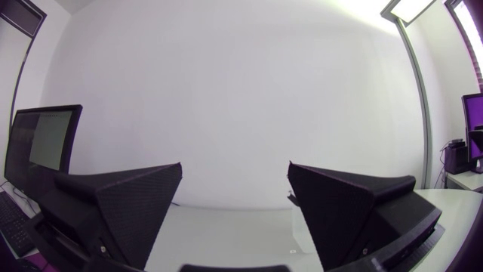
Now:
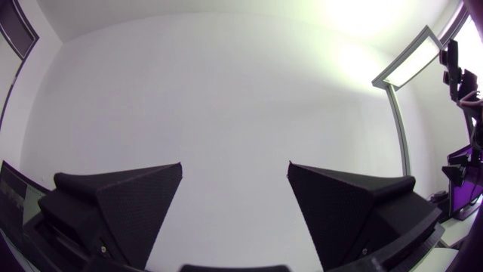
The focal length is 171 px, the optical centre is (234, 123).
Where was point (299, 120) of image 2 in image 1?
[313, 38]
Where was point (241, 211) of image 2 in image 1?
[262, 121]
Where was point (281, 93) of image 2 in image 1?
[293, 16]
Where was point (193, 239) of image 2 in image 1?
[213, 156]
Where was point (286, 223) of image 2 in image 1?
[309, 136]
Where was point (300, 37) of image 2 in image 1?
out of view
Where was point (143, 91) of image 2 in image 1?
[161, 24]
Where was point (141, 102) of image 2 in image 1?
[159, 33]
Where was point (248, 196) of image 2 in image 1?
[269, 105]
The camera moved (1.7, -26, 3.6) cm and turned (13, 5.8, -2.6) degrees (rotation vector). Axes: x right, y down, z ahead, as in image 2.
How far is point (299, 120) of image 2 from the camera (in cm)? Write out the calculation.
Match in image 1: (313, 38)
Lens distortion: too large to triangulate
Estimated depth: about 96.0 cm
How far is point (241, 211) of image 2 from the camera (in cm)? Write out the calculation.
Match in image 1: (262, 121)
Lens distortion: too large to triangulate
Estimated depth: about 76.9 cm
